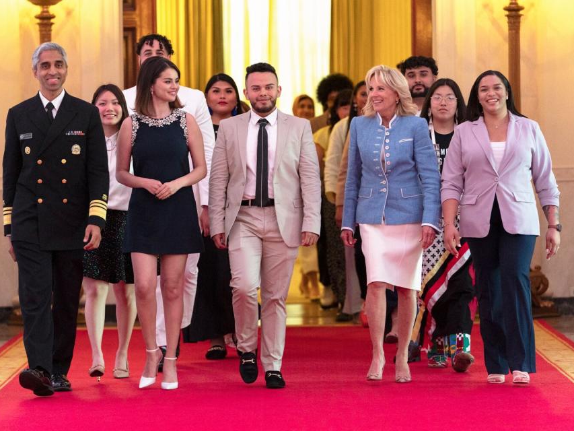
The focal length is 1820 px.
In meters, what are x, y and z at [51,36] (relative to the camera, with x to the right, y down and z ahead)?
(-1.80, -1.37, 13.90)

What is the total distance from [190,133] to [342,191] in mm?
2772

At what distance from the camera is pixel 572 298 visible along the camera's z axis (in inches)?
562

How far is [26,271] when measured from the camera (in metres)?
8.46

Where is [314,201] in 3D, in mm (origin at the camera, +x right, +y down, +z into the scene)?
(137, -68, 9026)

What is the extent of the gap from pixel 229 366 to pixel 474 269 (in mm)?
1600

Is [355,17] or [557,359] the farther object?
[355,17]

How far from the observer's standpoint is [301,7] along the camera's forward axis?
2505cm

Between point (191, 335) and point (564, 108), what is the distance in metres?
4.46

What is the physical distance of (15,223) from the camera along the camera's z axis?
8.51 metres

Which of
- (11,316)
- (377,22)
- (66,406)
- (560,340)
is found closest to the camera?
(66,406)

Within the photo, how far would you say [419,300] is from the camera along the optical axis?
1033cm

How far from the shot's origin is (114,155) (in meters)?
9.76

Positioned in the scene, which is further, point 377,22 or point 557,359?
point 377,22

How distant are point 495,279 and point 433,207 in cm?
49

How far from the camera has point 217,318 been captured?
11039mm

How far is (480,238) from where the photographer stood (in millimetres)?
9084

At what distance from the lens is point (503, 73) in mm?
14176

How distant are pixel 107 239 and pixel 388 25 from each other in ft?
46.7

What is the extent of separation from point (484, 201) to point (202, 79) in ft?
50.1

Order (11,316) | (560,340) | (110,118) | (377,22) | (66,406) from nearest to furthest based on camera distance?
(66,406)
(110,118)
(560,340)
(11,316)
(377,22)

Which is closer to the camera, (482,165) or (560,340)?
(482,165)

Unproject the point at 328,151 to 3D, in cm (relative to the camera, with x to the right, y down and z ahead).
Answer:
(30, -47, 1319)
